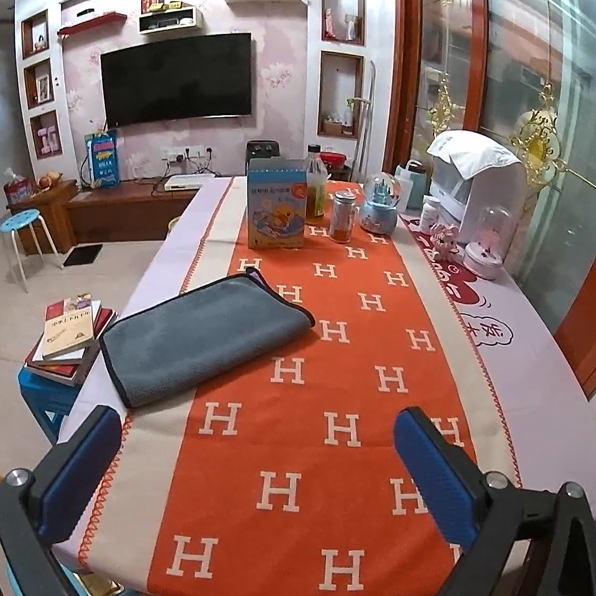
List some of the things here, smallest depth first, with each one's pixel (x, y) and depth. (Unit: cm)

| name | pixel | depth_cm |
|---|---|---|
| gray folded towel | [172, 347] | 45.5 |
| white cloth | [471, 153] | 59.6 |
| blue cardboard box | [277, 188] | 60.3 |
| pink figurine | [443, 236] | 64.9 |
| silver can | [343, 210] | 66.8 |
| book | [68, 375] | 69.1 |
| book | [76, 356] | 70.5 |
| plastic bottle | [317, 174] | 70.9 |
| plastic bottle | [429, 214] | 74.5 |
| book | [69, 323] | 77.2 |
| black flat-screen television | [204, 76] | 174.2 |
| red bowl | [332, 160] | 181.9 |

